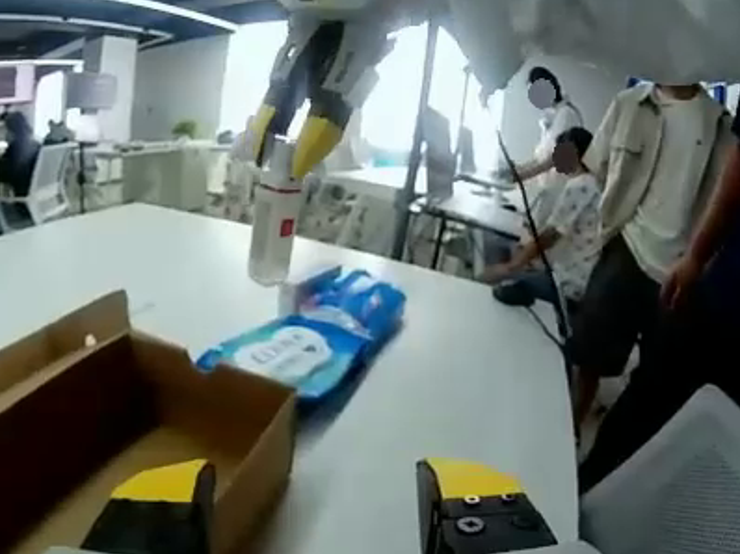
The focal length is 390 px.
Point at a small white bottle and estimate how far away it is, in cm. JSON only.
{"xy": [277, 192], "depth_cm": 28.8}
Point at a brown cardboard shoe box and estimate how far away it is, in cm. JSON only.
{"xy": [17, 497], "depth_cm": 18.4}
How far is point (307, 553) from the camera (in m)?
0.223
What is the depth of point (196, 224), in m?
0.954
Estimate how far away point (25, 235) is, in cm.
76.2
